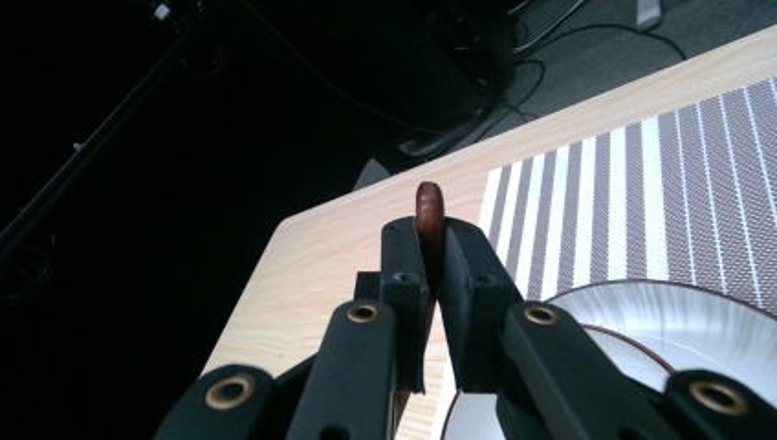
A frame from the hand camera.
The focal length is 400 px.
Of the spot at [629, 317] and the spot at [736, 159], the spot at [736, 159] is lower.
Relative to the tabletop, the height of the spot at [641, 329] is 15mm.
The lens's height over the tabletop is 249mm.
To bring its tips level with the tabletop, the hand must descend 183mm.
